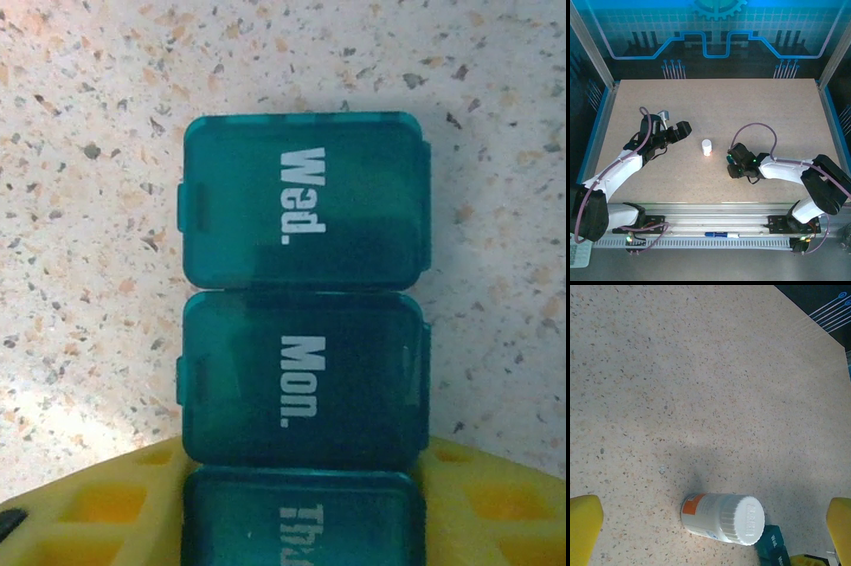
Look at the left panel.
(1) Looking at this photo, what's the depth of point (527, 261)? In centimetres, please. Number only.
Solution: 9.4
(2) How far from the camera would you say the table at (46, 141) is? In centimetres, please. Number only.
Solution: 10.4
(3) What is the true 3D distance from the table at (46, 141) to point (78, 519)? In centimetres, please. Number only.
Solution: 7.9
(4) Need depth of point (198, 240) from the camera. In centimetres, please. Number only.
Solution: 7.6
